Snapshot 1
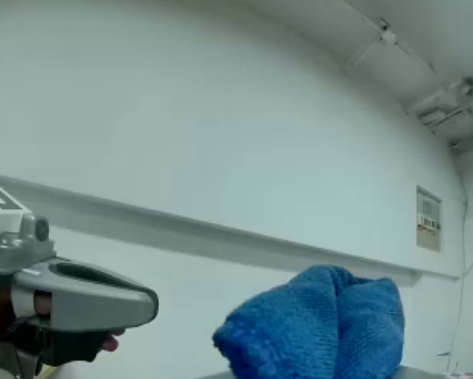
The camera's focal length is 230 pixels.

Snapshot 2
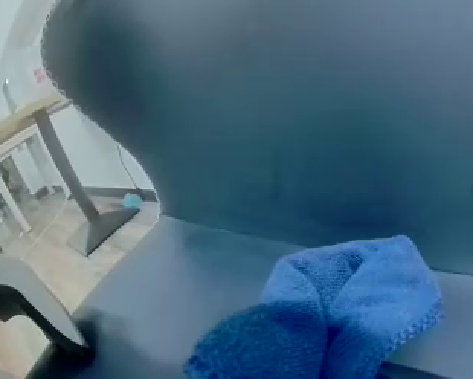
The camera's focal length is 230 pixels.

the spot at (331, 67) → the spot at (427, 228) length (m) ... 0.12
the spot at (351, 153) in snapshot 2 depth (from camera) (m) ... 0.13
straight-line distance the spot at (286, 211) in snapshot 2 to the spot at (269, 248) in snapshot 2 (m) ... 0.04
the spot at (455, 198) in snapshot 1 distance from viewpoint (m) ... 1.68
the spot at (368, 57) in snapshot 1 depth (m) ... 1.62
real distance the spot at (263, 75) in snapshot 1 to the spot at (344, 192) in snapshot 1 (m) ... 0.89
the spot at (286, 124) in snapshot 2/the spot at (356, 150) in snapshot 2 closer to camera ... spot at (356, 150) in snapshot 2
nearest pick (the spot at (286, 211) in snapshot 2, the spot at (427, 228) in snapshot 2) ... spot at (427, 228) in snapshot 2
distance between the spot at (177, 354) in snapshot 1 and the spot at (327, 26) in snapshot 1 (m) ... 2.31
